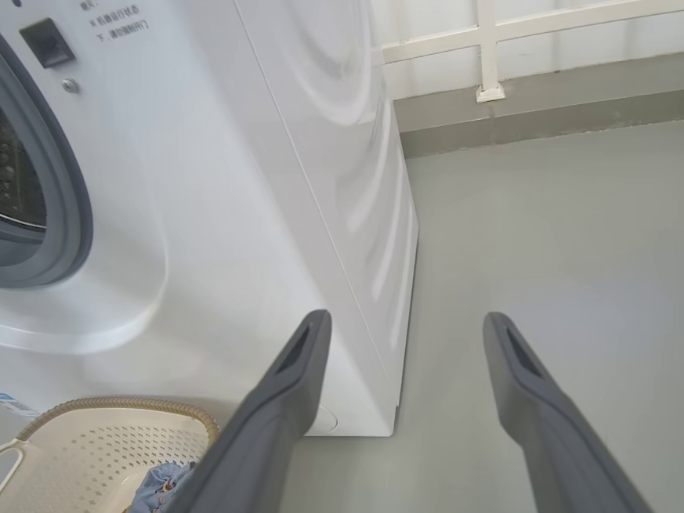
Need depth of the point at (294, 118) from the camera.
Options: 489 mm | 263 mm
263 mm
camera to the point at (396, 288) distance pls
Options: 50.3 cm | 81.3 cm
50.3 cm
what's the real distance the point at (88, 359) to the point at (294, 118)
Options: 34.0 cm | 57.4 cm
34.0 cm
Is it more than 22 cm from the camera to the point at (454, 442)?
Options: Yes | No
Yes
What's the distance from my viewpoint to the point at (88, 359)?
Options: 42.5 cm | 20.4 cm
42.5 cm
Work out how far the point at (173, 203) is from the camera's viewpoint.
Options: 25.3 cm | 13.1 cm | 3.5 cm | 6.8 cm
25.3 cm
